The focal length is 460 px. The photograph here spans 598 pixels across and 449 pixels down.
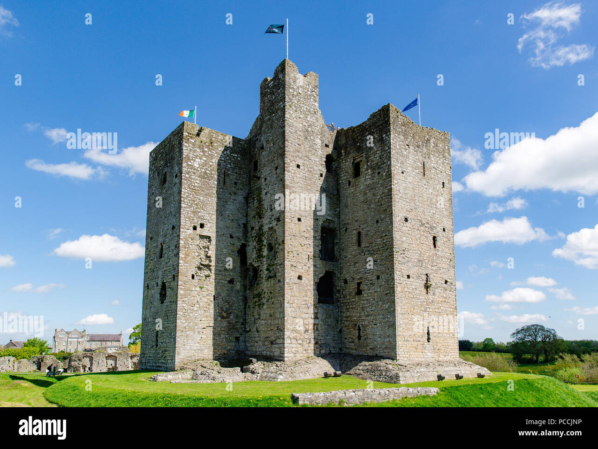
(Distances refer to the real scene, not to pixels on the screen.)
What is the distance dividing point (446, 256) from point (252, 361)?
11.0 m

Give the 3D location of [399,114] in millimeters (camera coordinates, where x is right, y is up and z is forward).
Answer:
(5118, 5584, 23502)

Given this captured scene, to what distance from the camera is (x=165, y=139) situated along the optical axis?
2679 cm

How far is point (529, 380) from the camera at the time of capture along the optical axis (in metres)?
19.3

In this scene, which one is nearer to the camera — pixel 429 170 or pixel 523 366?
pixel 429 170

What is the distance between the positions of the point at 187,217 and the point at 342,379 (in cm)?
1100

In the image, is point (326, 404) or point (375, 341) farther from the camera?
point (375, 341)

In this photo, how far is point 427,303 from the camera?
22.1m

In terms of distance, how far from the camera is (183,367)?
21843 millimetres

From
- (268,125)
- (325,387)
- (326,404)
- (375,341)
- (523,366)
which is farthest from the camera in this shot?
(523,366)

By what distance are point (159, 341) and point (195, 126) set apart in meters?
11.5

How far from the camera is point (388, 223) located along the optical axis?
71.9 feet

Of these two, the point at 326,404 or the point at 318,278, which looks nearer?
the point at 326,404

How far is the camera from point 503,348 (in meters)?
58.7

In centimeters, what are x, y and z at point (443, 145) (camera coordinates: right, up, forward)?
(793, 433, 2534)

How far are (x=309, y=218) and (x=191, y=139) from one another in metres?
7.68

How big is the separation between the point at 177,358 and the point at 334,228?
1010 centimetres

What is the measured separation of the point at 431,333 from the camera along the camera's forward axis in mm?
21891

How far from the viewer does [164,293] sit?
954 inches

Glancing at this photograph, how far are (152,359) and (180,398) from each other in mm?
9969

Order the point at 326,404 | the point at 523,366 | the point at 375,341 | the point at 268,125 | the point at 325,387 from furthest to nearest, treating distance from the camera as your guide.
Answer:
the point at 523,366 → the point at 268,125 → the point at 375,341 → the point at 325,387 → the point at 326,404

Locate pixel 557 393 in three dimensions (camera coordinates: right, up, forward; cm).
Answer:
(1033, -676, 1849)

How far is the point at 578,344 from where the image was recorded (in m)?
51.3
